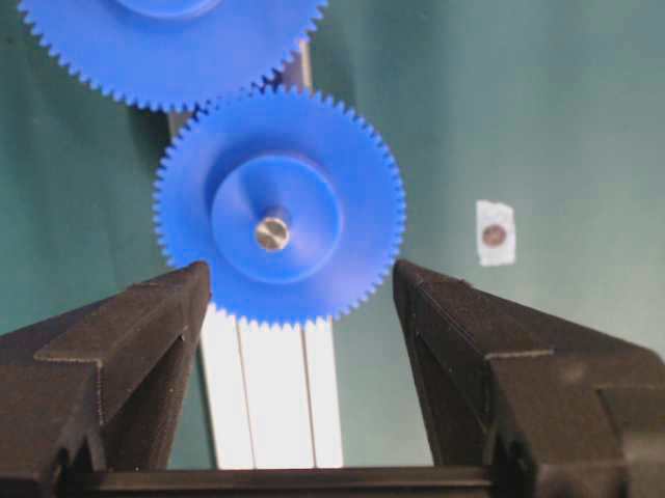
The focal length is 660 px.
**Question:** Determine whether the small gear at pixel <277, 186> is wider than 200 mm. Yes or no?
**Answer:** no

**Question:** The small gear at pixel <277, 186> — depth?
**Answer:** About 25.6 cm.

